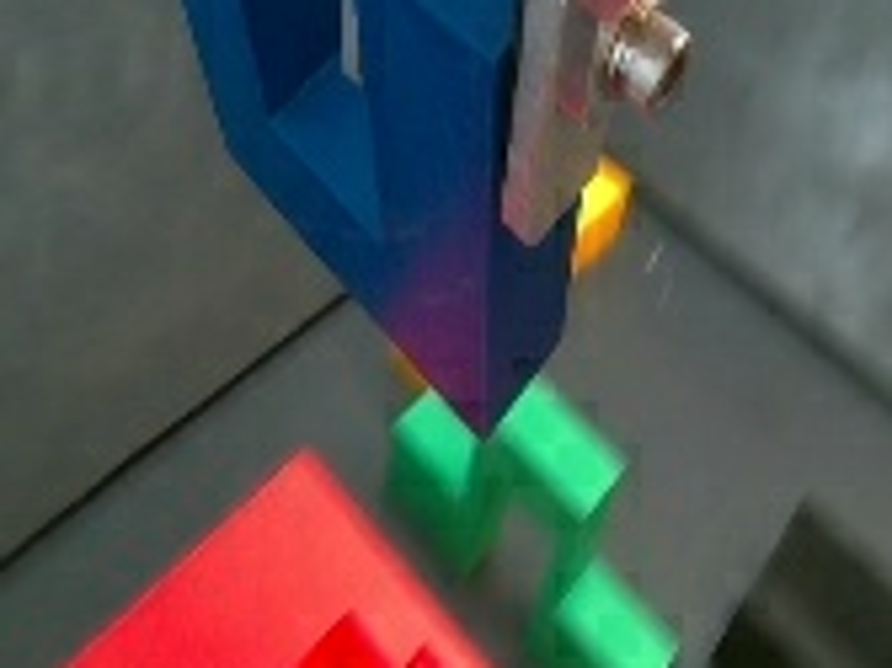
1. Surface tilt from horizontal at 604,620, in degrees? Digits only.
1
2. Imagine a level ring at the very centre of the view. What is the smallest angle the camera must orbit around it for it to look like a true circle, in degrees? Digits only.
44
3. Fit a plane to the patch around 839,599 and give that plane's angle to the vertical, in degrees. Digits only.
39
